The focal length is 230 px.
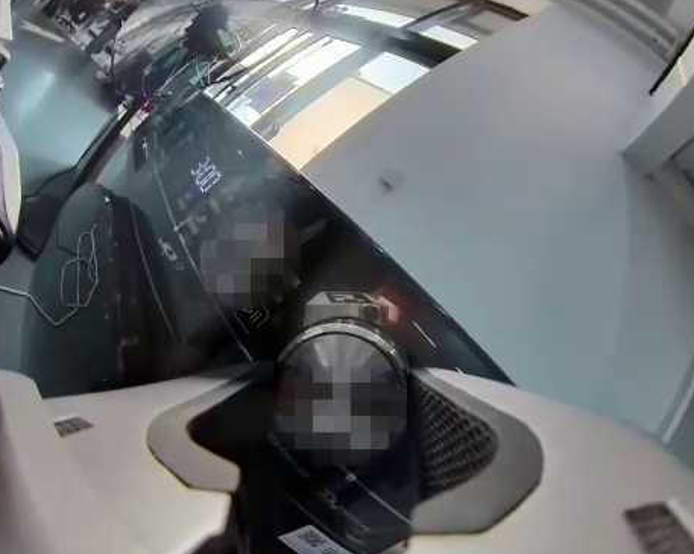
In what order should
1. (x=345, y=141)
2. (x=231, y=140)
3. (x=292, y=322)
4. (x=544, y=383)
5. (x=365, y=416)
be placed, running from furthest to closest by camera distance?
(x=345, y=141) > (x=544, y=383) > (x=231, y=140) > (x=292, y=322) > (x=365, y=416)

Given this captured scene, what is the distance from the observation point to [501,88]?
0.923m

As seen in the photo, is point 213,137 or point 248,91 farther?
point 248,91

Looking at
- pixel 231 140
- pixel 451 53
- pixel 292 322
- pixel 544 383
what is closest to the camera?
pixel 292 322

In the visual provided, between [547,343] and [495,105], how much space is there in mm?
1217

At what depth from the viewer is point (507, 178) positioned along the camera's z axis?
0.858 meters

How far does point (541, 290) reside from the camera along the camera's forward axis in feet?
2.509

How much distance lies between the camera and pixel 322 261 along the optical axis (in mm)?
111

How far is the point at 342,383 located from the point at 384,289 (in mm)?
46

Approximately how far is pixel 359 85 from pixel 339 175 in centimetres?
129.3

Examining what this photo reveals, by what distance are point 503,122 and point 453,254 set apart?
2.646 feet

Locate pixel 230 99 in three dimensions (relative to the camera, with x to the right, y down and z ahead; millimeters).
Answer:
(-1256, -1857, 1862)

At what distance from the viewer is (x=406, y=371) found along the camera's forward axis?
0.088 metres

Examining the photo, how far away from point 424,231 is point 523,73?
1349 mm

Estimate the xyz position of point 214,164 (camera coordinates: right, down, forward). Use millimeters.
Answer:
(-86, -71, 126)

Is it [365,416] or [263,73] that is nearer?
[365,416]

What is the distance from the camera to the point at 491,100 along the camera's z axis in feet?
3.042

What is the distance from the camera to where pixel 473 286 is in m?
0.834

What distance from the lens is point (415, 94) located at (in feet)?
3.384

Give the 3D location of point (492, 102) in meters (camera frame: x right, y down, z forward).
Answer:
(0.810, -0.945, 0.924)

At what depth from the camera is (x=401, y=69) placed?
5.074 feet

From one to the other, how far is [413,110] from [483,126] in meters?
0.379

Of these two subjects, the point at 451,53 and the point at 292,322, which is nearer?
the point at 292,322
